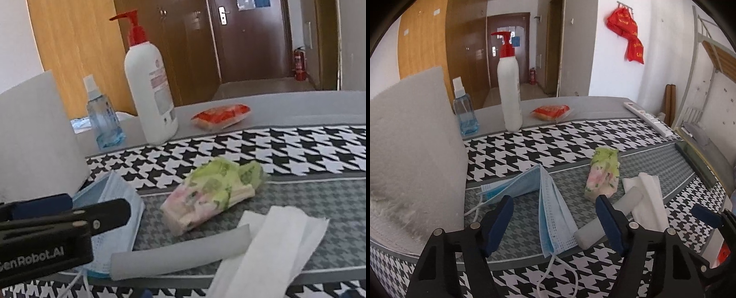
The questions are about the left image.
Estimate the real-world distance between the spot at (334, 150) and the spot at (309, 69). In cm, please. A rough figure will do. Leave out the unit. 322
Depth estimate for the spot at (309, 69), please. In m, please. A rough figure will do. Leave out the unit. 3.02
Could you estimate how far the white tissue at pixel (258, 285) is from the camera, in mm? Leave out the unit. 130
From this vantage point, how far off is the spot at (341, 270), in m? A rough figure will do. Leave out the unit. 0.14
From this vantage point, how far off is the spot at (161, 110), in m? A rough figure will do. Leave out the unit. 0.38
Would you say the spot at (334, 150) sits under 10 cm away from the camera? nope
